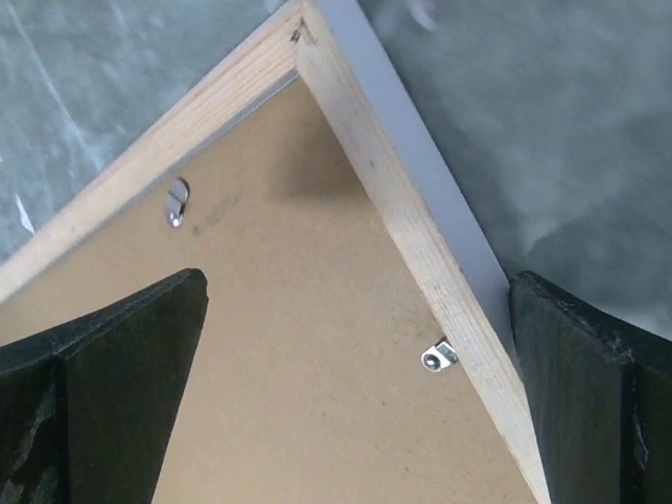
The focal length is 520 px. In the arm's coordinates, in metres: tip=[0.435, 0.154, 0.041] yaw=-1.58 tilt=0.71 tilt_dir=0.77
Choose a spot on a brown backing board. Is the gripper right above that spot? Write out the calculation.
Brown backing board: at (322, 424)
Where the gripper would land: (388, 257)
Error right in the picture ≈ -0.030 m
Error up in the picture ≈ -0.082 m
Picture right, in the arm's axes = (cos(yaw), sin(yaw)) = (cos(-1.58), sin(-1.58)) = (-0.009, -1.000)
Picture up, in the arm's axes = (-sin(yaw), cos(yaw)) = (1.000, -0.009)
Move = error right * picture right + error up * picture up = -0.030 * (-0.009, -1.000) + (-0.082) * (1.000, -0.009) = (-0.082, 0.031) m
New position = tip + move = (0.435, 0.154) + (-0.082, 0.031) = (0.353, 0.185) m
Distance to move = sqrt((-0.082)^2 + 0.031^2) = 0.088 m
Lined up (within 0.02 m)? 0.088 >= 0.02, so no
